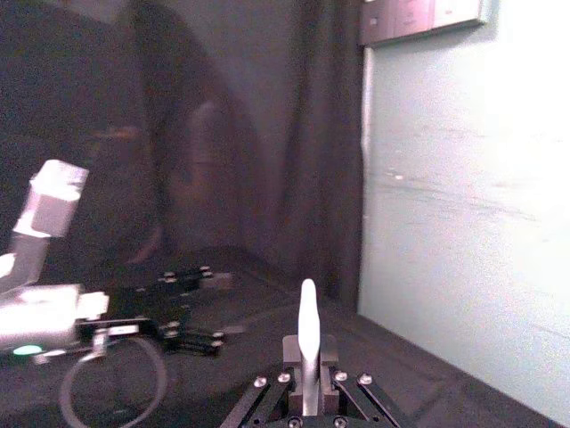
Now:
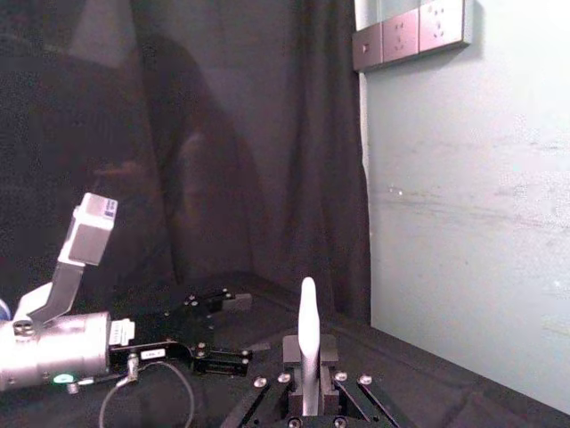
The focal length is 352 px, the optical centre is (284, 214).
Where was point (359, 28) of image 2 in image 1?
[368, 0]
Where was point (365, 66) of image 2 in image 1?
[372, 41]
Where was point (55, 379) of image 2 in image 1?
[16, 351]
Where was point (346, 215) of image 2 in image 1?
[342, 196]
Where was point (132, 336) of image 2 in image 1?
[104, 310]
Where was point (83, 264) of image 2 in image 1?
[47, 234]
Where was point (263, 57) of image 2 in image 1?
[265, 25]
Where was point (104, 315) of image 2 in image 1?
[75, 287]
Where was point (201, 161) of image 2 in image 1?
[196, 132]
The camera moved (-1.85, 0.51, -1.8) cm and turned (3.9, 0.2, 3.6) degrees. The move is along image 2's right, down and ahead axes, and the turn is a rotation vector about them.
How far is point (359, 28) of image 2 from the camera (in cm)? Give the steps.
In image 1: (368, 0)
Lens distortion: small
With the camera's turn undone = (368, 0) rotated by (-3.9, -0.2, -3.6) degrees = (351, 27)
Shift in x = 351 - 359 = -8 px, too small to triangulate
Depth ≈ 83.6 cm
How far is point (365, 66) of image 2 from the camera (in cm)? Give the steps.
In image 1: (372, 41)
Lens distortion: small
With the camera's turn undone = (372, 41) rotated by (-3.9, -0.2, -3.6) degrees = (358, 65)
Shift in x = 358 - 365 = -7 px, too small to triangulate
Depth ≈ 82.5 cm
